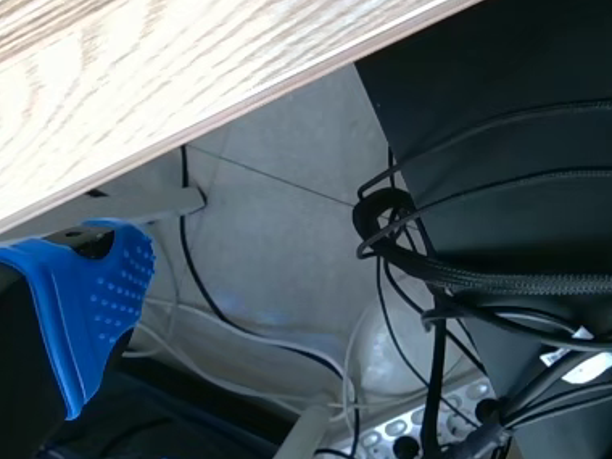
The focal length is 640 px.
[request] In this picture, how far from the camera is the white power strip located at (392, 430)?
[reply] 81.6 centimetres.
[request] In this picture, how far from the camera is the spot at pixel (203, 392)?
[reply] 83.0 centimetres.
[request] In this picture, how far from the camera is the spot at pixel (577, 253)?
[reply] 34.8 centimetres.
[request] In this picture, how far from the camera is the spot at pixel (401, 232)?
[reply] 40.3 centimetres.
